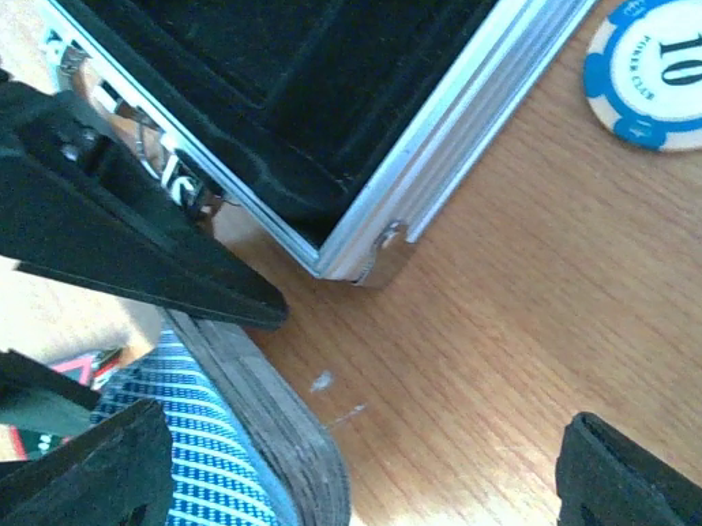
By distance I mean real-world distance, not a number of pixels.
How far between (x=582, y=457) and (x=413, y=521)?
62mm

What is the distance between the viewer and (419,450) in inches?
5.29

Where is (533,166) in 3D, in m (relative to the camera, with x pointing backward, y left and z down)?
(-0.128, -0.044, -0.023)

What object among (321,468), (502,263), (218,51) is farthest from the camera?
(218,51)

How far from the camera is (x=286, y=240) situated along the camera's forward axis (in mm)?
121

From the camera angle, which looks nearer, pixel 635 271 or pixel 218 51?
pixel 635 271

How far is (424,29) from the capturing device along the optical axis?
141mm

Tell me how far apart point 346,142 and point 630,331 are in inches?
3.38

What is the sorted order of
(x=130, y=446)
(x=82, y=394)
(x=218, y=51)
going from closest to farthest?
(x=130, y=446)
(x=82, y=394)
(x=218, y=51)

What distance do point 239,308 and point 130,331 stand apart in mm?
85

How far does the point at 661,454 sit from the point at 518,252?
52 mm

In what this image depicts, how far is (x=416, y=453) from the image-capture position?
0.442 feet

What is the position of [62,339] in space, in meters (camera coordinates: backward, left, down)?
(-0.213, 0.114, 0.030)

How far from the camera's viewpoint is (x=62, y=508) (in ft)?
0.213

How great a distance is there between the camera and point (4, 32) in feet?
0.892

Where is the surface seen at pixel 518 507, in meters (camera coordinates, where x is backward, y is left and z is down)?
(-0.121, -0.038, 0.055)

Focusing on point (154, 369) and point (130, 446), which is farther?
point (154, 369)

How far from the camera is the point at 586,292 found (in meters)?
0.119

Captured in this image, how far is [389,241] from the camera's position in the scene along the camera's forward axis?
127 mm

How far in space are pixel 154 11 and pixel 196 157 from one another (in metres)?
0.090

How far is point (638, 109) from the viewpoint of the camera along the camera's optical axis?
115 millimetres

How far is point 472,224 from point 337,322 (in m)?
0.046

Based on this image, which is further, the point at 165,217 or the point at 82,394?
the point at 82,394
